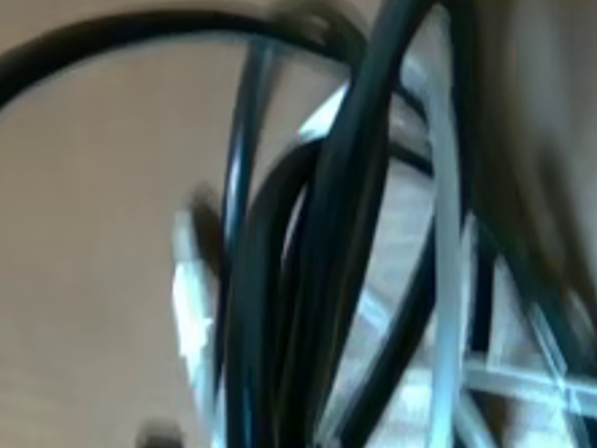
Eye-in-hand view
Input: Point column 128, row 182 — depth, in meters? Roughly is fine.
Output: 0.21
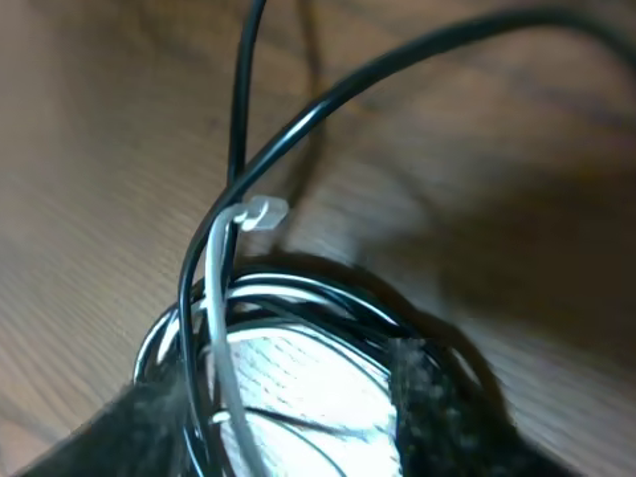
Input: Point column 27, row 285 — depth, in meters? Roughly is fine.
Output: 0.20
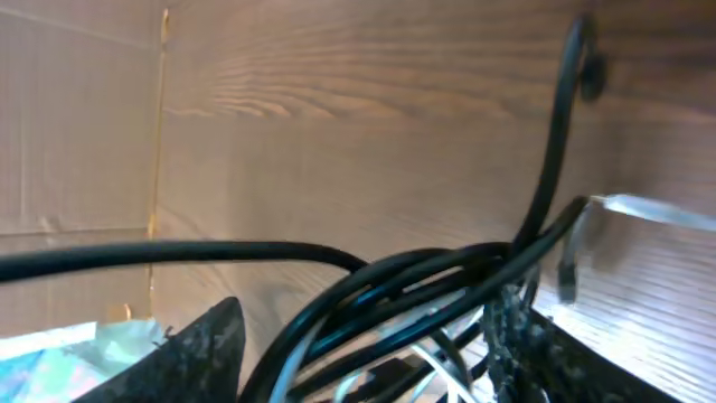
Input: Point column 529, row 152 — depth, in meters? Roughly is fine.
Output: 0.21
